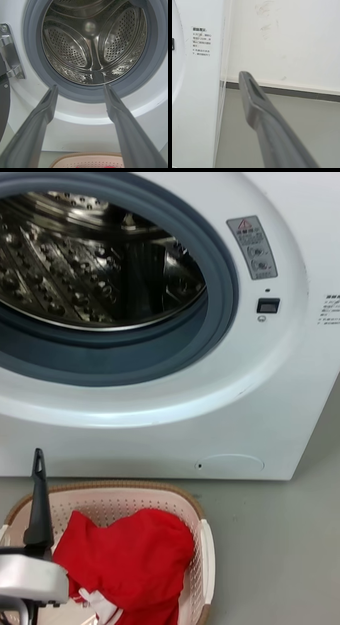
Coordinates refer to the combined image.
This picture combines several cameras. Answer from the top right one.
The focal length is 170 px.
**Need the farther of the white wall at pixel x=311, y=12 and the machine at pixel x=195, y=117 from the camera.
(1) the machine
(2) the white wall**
2

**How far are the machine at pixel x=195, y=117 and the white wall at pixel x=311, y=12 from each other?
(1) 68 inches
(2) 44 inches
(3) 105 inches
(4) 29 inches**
4

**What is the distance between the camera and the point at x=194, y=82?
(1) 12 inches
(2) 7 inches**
1

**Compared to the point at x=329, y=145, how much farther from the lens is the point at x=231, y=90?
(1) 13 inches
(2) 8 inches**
2

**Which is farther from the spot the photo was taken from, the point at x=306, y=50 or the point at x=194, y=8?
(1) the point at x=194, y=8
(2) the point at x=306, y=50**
2

